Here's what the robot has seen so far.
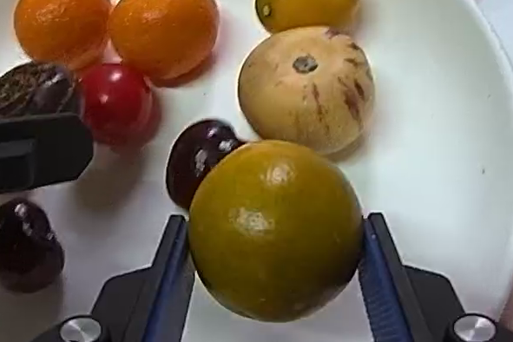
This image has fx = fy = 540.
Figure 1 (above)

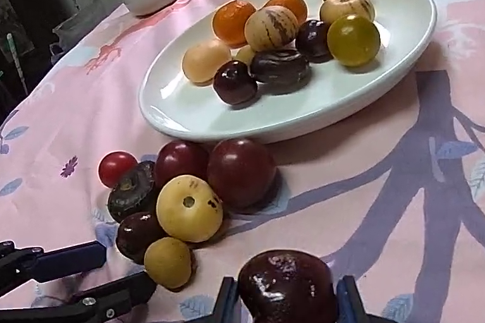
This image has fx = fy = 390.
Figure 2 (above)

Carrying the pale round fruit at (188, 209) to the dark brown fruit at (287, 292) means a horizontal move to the right in the frame.
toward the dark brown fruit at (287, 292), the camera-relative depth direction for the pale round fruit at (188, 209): closer
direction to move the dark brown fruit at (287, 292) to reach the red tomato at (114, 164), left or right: left
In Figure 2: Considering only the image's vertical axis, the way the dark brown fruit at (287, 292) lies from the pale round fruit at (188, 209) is down.
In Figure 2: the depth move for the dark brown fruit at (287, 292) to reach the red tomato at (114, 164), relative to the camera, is farther
